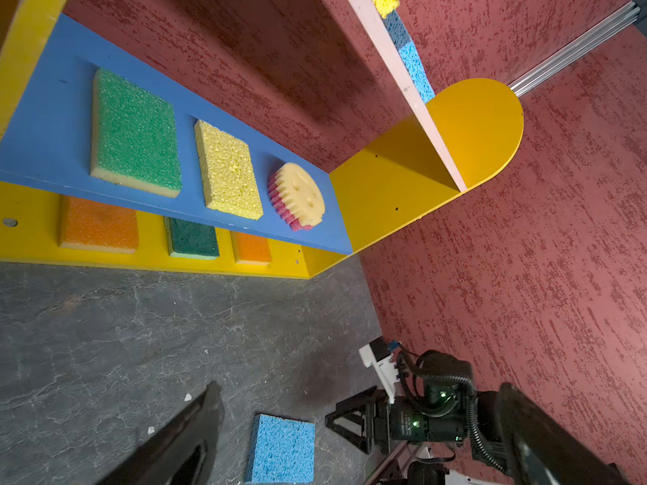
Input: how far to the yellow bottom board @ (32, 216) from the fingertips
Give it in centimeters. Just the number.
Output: 41.9
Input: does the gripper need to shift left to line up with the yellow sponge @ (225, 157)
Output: Yes
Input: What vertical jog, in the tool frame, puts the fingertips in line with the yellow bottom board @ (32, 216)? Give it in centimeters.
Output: 2.3 down
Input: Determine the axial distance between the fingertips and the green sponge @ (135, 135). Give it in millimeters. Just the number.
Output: 232
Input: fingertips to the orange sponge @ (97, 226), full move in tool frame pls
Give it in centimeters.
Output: 31.0 left, 4.4 down, 24.6 forward
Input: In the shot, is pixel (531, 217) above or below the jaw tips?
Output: Above
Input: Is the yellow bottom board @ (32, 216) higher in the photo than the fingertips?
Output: Yes
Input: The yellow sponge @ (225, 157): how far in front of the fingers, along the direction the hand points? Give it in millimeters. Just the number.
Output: 325
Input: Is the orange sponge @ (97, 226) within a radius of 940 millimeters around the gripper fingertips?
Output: Yes
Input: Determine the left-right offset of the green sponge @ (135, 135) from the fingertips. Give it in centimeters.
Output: 22.0 left
